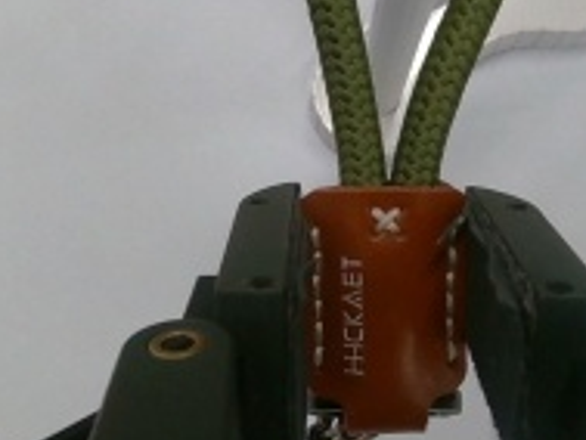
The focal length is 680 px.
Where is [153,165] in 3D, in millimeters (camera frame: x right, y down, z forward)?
(-61, -24, 304)

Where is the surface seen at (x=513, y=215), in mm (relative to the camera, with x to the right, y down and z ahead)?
(30, -1, 91)

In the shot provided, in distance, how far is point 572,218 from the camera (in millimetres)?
298

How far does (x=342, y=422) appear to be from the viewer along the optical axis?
0.316 feet

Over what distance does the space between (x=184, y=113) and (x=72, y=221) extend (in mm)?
68

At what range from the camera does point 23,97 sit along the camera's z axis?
12.29 inches

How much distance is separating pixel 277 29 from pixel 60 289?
15.3 centimetres

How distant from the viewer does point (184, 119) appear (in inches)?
12.20

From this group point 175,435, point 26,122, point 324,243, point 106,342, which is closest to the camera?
point 175,435

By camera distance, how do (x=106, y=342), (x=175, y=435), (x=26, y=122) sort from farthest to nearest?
(x=26, y=122) > (x=106, y=342) > (x=175, y=435)

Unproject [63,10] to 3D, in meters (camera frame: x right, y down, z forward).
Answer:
(-0.105, -0.096, 0.324)

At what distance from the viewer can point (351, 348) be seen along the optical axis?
0.308 ft

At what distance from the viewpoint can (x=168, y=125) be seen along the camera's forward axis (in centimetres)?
30.9

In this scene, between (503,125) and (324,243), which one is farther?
(503,125)

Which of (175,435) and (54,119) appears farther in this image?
(54,119)

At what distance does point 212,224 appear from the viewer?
297 millimetres

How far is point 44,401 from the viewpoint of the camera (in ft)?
0.907

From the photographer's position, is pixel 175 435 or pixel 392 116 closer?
pixel 175 435

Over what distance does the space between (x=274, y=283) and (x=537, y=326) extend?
0.099ft

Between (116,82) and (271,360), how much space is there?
26.2cm

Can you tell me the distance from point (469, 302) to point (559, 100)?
0.823 feet

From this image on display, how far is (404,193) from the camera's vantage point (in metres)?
0.092
